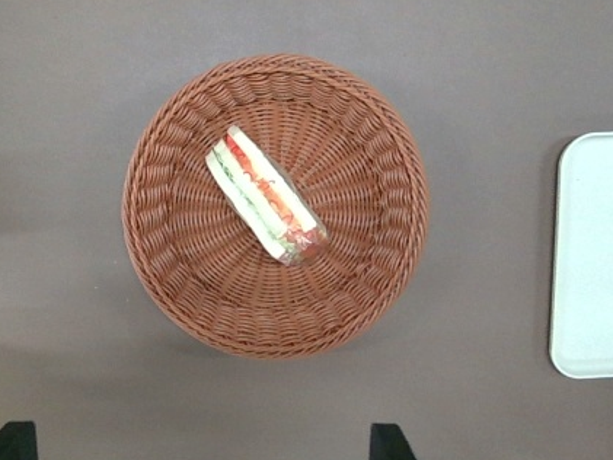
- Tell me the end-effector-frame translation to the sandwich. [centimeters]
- right by 2.6 centimetres, up by 4.2 centimetres, forward by 34.3 centimetres
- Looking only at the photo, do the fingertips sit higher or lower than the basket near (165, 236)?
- lower
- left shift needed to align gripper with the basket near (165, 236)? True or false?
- true
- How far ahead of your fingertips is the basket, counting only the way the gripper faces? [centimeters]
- 42.5 centimetres
